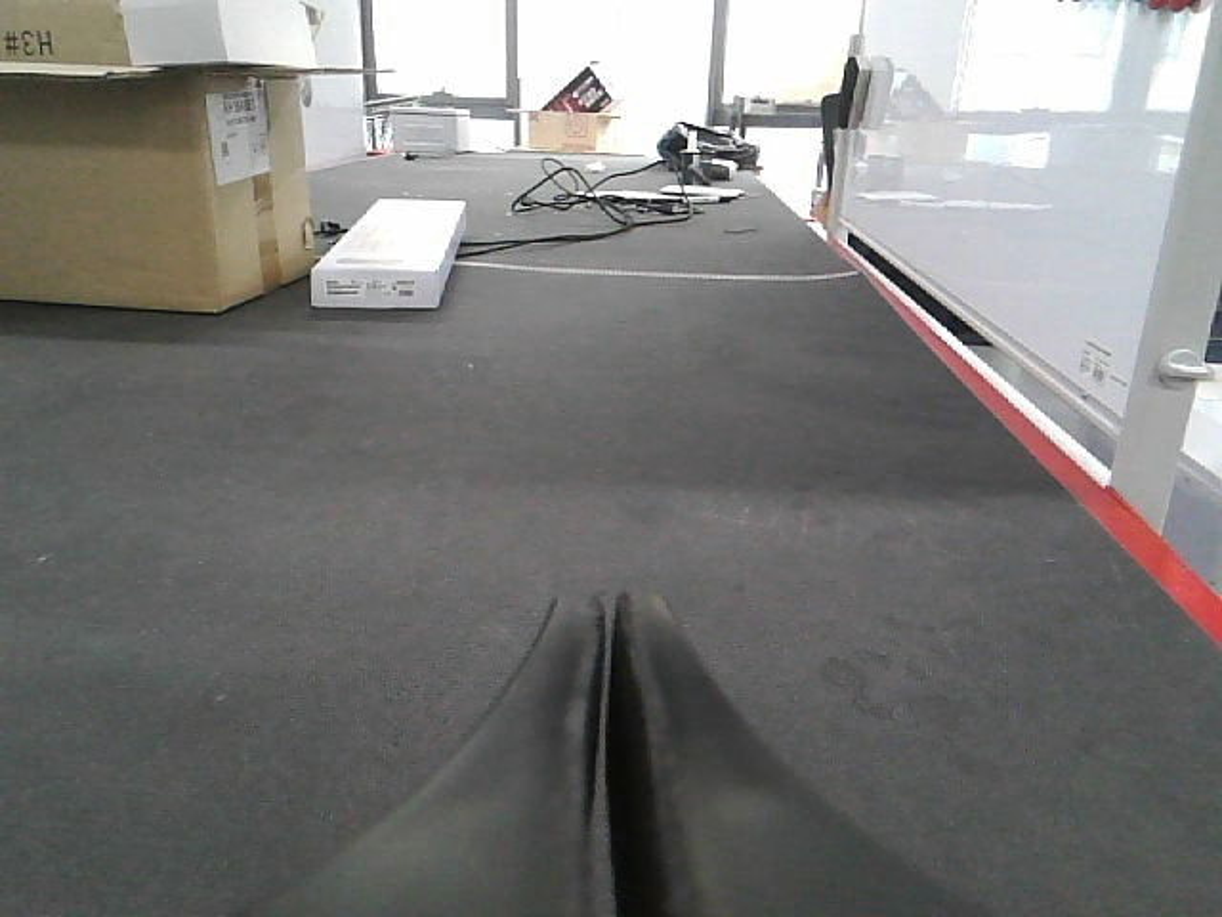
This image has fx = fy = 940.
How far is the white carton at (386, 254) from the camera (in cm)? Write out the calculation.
Actual size ~ 14.9 cm
Edges: (327, 254), (455, 254)
Apparent size = 455 - 327 = 128 px
Distance = focal length * actual size / apparent size = 940 * 14.9 / 128 = 109.4 cm
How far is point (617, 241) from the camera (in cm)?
154.3
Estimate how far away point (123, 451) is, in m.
0.65
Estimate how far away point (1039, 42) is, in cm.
82.4
